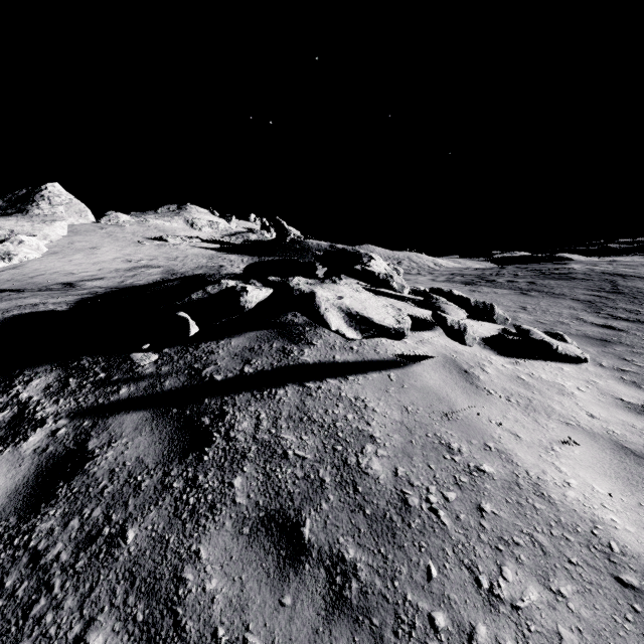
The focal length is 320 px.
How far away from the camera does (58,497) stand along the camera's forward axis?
245cm

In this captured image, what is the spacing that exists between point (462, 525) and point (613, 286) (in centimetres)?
1354

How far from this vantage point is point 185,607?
1.78 m

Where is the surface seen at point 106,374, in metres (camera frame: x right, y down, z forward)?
(-2.67, 0.65, 3.99)

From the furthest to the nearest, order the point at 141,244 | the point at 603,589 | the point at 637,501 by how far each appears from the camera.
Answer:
1. the point at 141,244
2. the point at 637,501
3. the point at 603,589

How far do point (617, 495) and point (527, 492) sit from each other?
667 mm

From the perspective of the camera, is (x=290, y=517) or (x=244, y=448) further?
(x=244, y=448)

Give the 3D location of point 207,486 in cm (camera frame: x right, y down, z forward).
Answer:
(-88, 127, 248)

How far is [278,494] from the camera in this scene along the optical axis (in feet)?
7.83

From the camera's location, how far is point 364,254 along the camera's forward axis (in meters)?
5.81

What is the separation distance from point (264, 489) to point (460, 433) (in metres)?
1.76

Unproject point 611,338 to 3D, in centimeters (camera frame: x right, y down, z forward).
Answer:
(546, 31, 608)

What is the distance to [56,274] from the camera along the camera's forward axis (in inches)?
782

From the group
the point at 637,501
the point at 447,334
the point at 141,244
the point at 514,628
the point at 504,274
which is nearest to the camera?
the point at 514,628

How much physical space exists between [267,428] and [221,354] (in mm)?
1651

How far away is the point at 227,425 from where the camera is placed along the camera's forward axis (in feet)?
10.1

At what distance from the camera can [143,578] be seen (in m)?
1.92

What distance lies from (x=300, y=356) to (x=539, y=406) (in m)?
2.78

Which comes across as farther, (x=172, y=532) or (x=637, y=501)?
(x=637, y=501)

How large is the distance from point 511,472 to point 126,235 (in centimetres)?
4400

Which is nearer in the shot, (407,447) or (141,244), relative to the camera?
(407,447)

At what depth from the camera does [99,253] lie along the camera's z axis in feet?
90.4

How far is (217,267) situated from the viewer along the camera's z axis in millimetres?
28688
